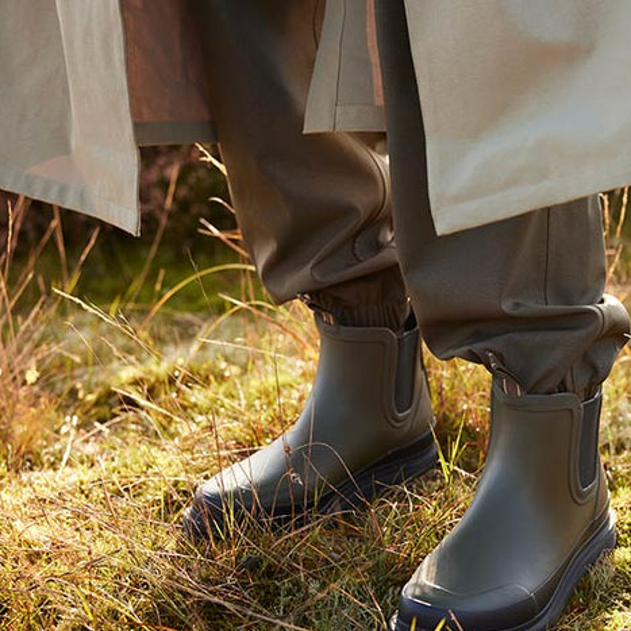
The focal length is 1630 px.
viewer distance to the khaki rubber boot at x=515, y=531	150 cm.
the surface at x=504, y=60/the boot sole at x=326, y=501 farther from lens	The boot sole at x=326, y=501.
the navy blue sole at x=527, y=628 z distance from camera	148 cm.
Euclidean distance the surface at x=457, y=333 to the boot sole at x=326, y=501	31 cm.
3D distance between the surface at x=47, y=85 and the khaki rubber boot at x=515, y=531	64 cm.
measured depth of the surface at x=47, y=85	160 cm.
the surface at x=457, y=333 z distance from camera	148 cm.
the surface at x=531, y=334 range from camera	146 cm.
